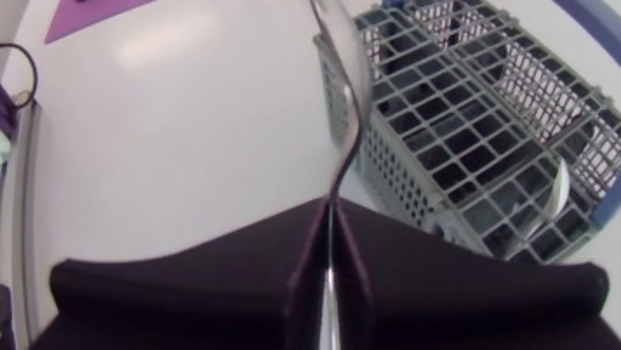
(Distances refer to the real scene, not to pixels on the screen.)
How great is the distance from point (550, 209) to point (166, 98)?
1.319ft

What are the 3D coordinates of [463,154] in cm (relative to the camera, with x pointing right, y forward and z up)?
(8.4, 20.8, 1.0)

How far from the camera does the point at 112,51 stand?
0.50 meters

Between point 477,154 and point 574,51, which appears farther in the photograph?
point 574,51

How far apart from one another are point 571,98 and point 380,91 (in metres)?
0.13

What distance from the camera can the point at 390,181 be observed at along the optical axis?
0.27 metres

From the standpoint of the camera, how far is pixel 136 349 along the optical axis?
0.133 ft

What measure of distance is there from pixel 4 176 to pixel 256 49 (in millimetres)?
347

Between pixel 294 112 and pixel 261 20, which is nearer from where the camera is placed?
pixel 294 112

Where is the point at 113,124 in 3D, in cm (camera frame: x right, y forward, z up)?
(-23.0, 42.0, 5.0)

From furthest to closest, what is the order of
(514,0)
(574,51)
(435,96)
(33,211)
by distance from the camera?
(514,0) > (574,51) > (33,211) > (435,96)

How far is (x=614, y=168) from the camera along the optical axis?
0.19m

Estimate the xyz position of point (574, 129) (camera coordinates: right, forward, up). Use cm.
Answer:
(16.4, 20.6, 2.1)

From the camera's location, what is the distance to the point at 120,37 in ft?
1.69

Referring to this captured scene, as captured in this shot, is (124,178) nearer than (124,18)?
Yes

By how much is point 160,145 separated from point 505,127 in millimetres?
329

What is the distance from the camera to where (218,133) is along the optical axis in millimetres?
395

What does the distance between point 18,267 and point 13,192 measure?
83 millimetres

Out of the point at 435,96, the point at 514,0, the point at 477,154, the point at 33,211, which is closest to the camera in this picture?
the point at 477,154

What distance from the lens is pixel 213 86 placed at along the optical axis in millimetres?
433

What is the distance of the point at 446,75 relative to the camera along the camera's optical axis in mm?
242

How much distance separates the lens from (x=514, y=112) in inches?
8.43

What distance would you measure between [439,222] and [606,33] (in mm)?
128
